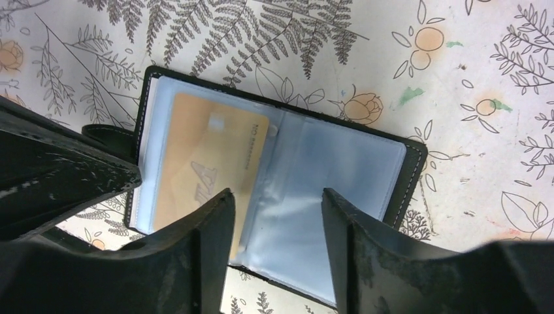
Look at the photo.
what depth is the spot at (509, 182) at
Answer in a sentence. It's about 14.0 centimeters away.
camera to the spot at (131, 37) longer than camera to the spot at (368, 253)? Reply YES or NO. YES
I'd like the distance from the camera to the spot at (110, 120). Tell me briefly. 17.3 centimeters.
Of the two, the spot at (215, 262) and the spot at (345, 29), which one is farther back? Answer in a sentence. The spot at (345, 29) is further.
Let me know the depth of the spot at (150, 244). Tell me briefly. About 7.8 centimeters.
